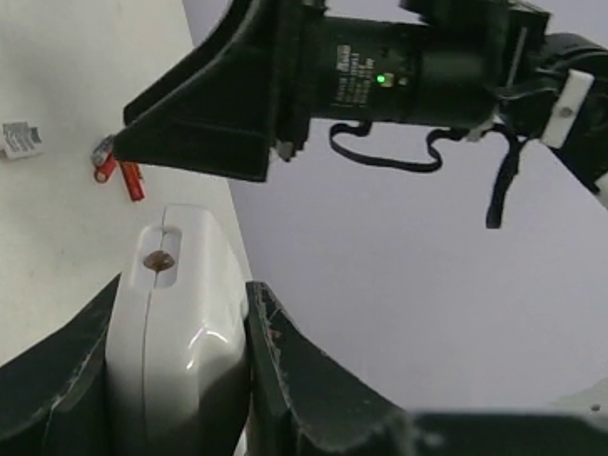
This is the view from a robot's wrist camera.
Depth-wise, which is further back, point (222, 266) or point (547, 204)? Tell me briefly.
Answer: Point (547, 204) sits farther back.
From the camera's point of view, is point (219, 279) or point (14, 55) farther away? Tell me briefly.
Answer: That would be point (14, 55).
Camera distance of point (207, 311)? Tell me briefly.
Answer: Depth: 10 cm.
When you look at this photo, can you tell me which of the two, point (89, 84) or point (14, 363), is positioned farther away from the camera that took it? Tell me briefly.
Answer: I'd go with point (89, 84).
Next, the distance between point (222, 266) and point (14, 363). Tell me briefly.
Answer: About 4 cm.
